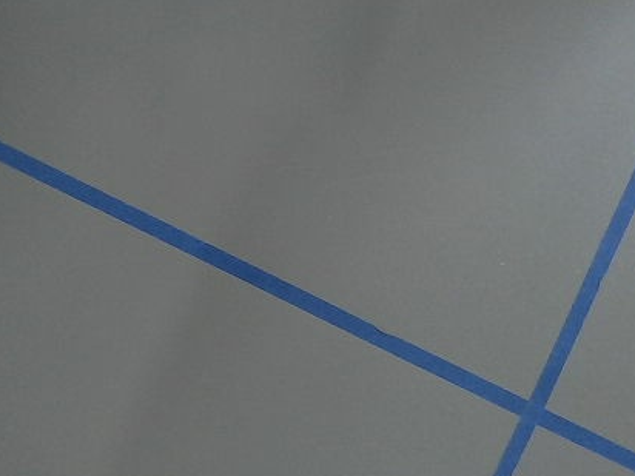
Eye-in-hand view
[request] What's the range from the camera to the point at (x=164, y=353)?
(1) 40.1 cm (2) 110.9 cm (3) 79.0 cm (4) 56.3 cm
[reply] (1)
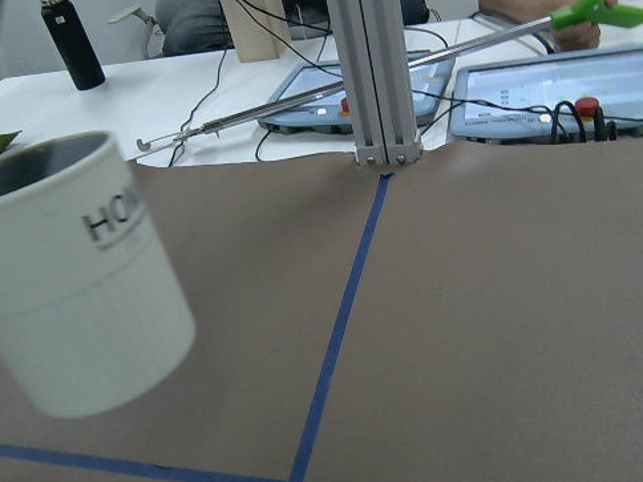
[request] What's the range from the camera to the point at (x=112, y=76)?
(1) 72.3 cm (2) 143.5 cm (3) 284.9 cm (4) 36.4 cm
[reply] (2)
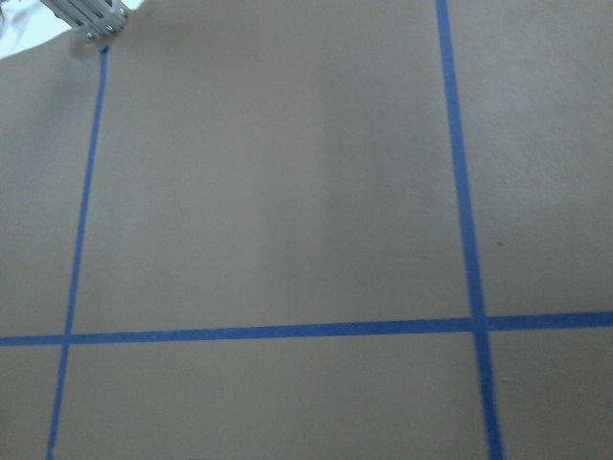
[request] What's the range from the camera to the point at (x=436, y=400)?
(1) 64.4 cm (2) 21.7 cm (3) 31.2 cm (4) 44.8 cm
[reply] (3)
